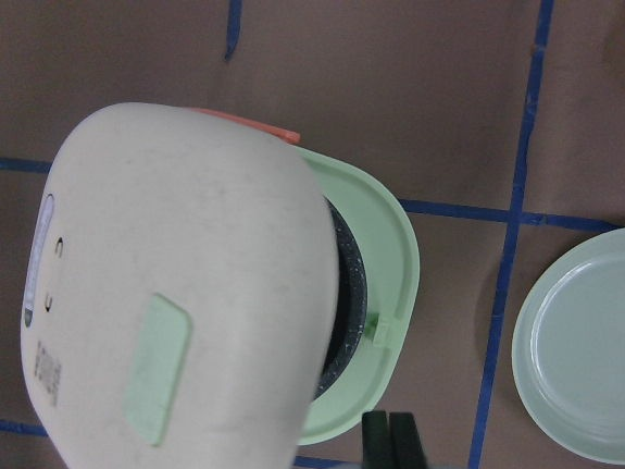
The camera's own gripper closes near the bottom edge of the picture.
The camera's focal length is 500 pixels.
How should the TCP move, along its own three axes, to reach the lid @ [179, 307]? left by 7.1 cm, up by 4.1 cm, forward by 1.8 cm
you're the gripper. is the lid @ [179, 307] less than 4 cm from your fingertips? no
